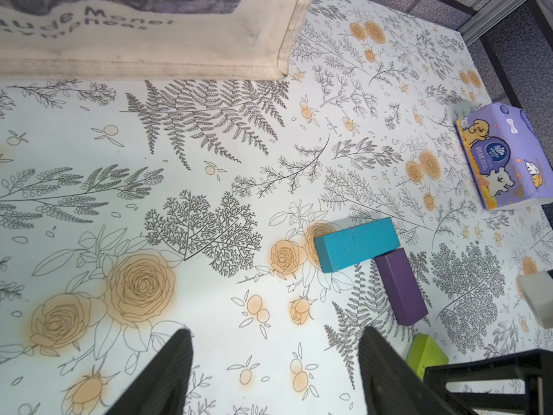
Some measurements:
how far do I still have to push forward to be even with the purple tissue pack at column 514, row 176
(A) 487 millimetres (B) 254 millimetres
(B)
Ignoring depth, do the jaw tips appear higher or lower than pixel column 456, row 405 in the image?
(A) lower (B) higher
(B)
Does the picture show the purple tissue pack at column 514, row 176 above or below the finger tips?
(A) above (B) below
(A)
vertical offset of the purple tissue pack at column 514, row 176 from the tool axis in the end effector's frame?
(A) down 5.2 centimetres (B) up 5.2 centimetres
(A)
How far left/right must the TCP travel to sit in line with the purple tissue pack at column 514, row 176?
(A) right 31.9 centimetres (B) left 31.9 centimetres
(A)
